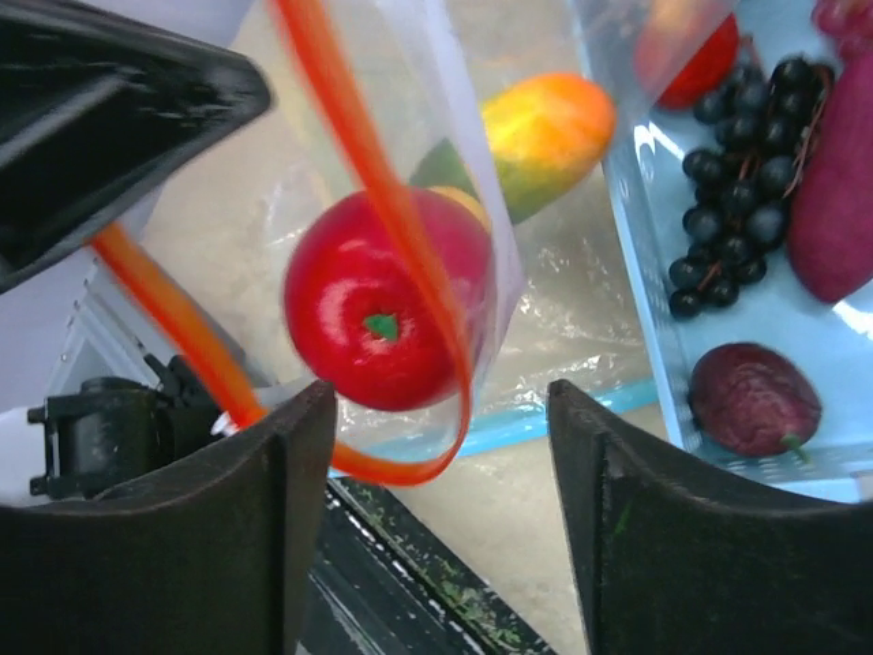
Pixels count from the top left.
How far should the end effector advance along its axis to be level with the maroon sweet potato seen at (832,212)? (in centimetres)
12.0 centimetres.
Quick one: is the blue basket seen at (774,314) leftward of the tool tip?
No.
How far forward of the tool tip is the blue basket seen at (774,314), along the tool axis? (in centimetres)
11.2 centimetres.
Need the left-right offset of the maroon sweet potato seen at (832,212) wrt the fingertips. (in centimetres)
Right: 18.4 centimetres.
